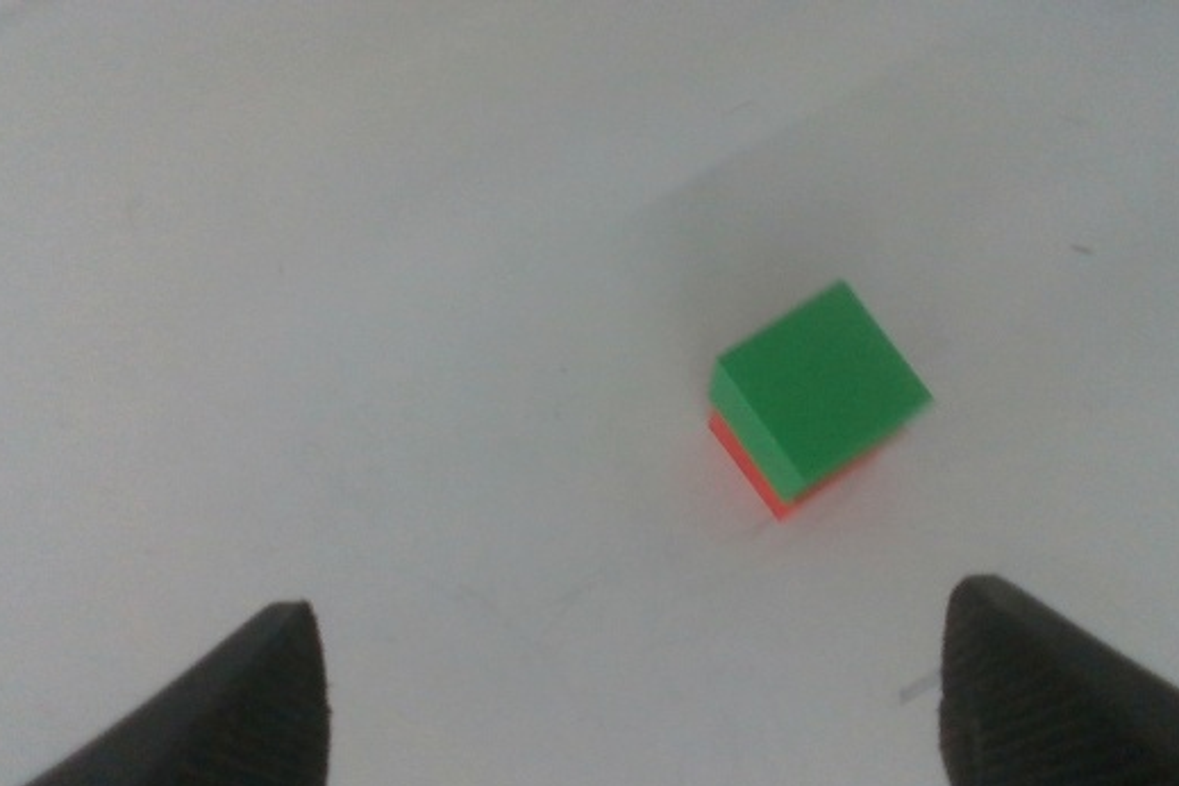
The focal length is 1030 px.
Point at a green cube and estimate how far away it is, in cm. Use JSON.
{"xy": [821, 389], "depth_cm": 30.1}
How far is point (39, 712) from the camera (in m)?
0.41
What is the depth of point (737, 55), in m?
0.46
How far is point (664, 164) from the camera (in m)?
0.45
